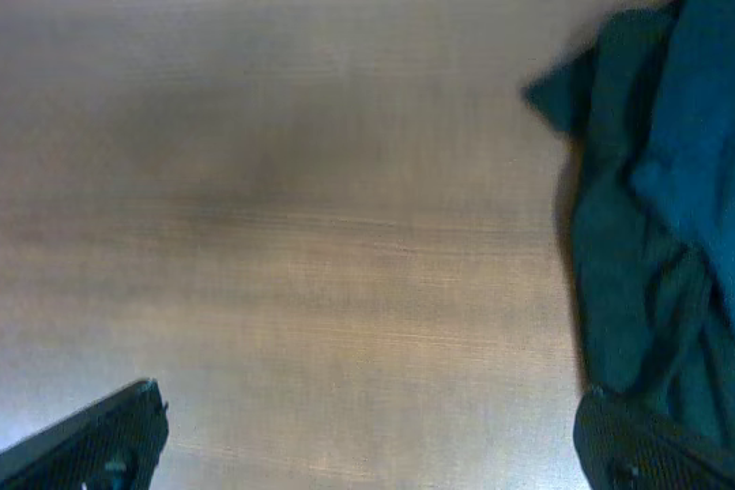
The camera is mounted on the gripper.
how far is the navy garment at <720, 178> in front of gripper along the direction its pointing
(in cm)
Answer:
Roughly 23 cm
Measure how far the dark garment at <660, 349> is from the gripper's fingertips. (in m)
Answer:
Roughly 0.29 m
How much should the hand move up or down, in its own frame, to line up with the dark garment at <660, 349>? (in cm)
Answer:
12 cm down
